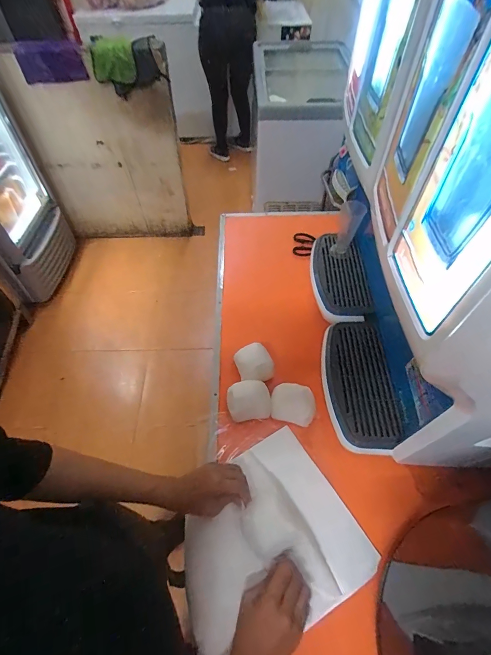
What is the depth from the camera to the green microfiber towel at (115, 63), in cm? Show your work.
Edge pixels: (112, 37), (112, 83)
Real size parallel to the image plane ≈ 20.6 cm
Apparent size = 83 − 37 = 46 px
Focal length ≈ 330 px
Depth = focal length × real size / apparent size = 330 × 20.6 / 46 = 147.8 cm
